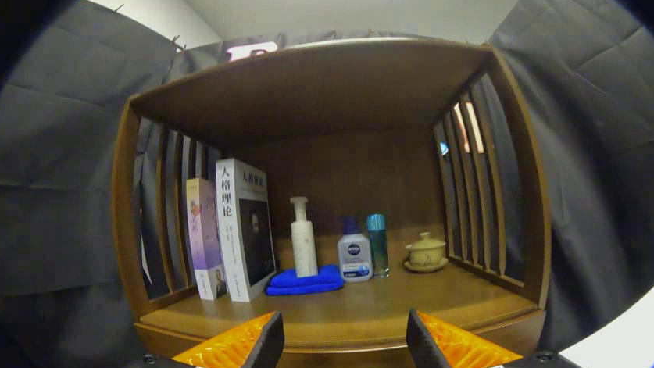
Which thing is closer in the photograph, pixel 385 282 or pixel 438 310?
pixel 438 310

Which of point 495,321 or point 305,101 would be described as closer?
point 495,321

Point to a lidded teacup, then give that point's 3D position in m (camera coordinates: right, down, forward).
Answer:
(425, 252), at (0.181, 0.143, 0.432)

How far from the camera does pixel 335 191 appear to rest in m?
0.590

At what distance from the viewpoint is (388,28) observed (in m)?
1.442

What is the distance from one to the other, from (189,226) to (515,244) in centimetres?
113.9

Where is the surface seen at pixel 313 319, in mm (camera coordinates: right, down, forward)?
(-20, 193, 280)

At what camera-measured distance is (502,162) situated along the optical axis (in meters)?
0.993

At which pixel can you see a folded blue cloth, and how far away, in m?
(305, 281), 0.403 m

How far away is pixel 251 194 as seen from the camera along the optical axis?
0.467m

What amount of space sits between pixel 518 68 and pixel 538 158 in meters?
1.225

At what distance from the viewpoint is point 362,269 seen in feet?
1.434

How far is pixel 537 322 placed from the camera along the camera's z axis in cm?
17.0

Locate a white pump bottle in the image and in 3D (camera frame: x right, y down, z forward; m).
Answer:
(304, 237), at (-0.044, 0.116, 0.475)

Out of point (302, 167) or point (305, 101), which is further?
point (302, 167)

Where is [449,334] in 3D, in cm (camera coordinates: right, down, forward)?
(6.0, 8.4, 9.5)

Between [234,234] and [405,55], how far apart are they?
396 mm

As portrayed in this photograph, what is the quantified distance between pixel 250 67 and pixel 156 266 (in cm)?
84.6

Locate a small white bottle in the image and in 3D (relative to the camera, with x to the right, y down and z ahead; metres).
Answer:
[355,252], at (0.050, 0.142, 0.444)

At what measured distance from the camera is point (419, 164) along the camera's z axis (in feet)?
1.902

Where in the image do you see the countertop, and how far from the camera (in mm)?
(343, 309), 304 mm

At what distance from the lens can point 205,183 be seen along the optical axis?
422mm
